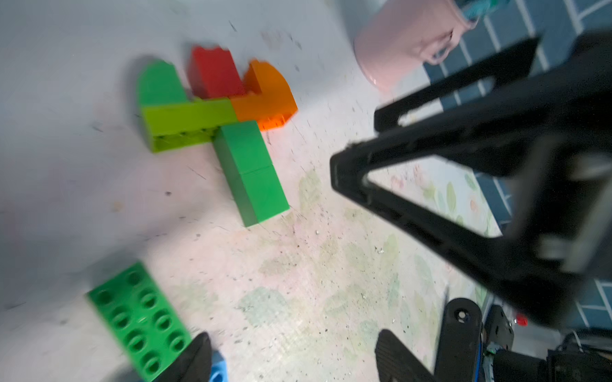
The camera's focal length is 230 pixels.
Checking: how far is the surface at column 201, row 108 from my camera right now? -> ~17 cm.
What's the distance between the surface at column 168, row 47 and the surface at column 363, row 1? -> ~32 cm.
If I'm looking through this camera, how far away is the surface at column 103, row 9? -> ~18 cm.
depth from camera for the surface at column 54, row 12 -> ~16 cm.
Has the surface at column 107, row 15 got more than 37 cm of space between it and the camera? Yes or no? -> No.
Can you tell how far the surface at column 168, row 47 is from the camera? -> ~20 cm.
